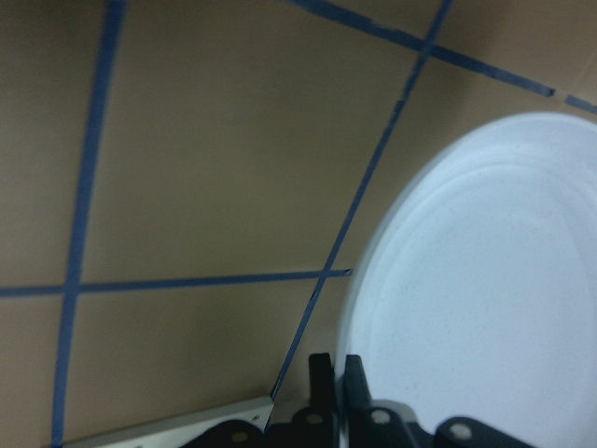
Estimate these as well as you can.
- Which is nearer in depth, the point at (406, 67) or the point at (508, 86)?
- the point at (406, 67)
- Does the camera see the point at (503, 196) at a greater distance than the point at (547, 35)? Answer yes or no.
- no
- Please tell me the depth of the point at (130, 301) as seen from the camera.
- 14.3in
